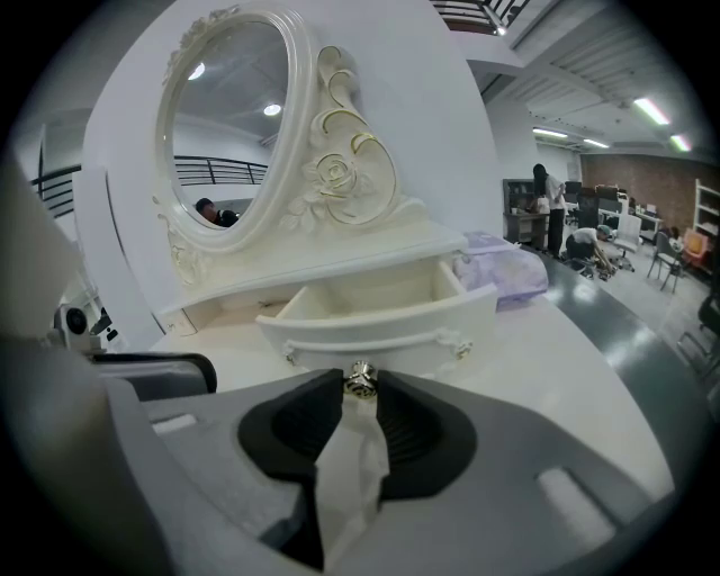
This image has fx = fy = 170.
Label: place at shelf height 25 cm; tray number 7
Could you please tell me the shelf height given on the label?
25 cm
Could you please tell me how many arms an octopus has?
Eight
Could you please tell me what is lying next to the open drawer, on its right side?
A purple and white soft package
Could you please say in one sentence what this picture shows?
A gripper is at the knob of an open drawer on an ornate white dressing table with an oval mirror, in a large indoor workspace.
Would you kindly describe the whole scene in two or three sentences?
A wide-angle view shows a cream-white vanity with carved decoration, an oval mirror and an open, empty-looking drawer, with a grey and black gripper in front. A purple and white soft package lies beside the drawer. In the background on the right, two people are in an office-like area with chairs, desks and ceiling lights.
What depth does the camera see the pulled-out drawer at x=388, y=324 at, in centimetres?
The depth of the pulled-out drawer at x=388, y=324 is 10 centimetres.
